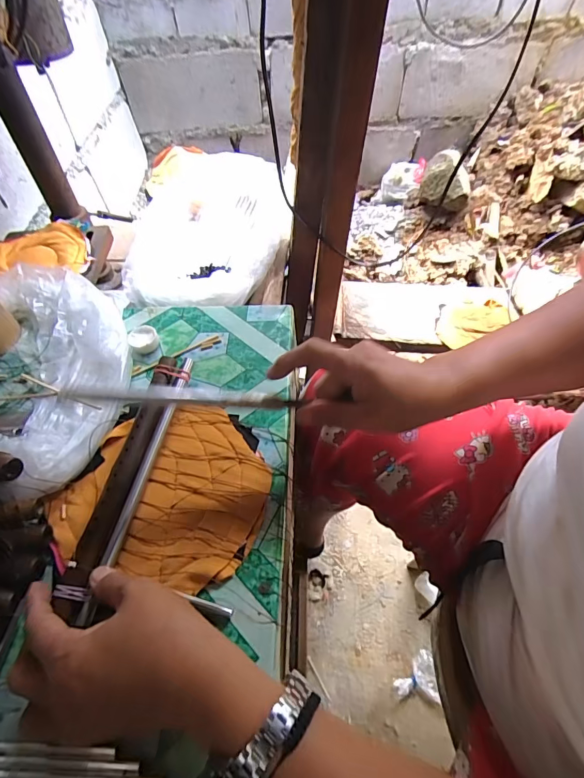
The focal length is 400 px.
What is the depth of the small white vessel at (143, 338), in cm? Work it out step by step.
Endpoints: (127, 339), (159, 339)
Actual size ≈ 3.5 cm
Size in pixels = 159 − 127 = 32 px
Depth = focal length × actual size ÷ size in pixels = 400 × 3.5 ÷ 32 = 43.8 cm
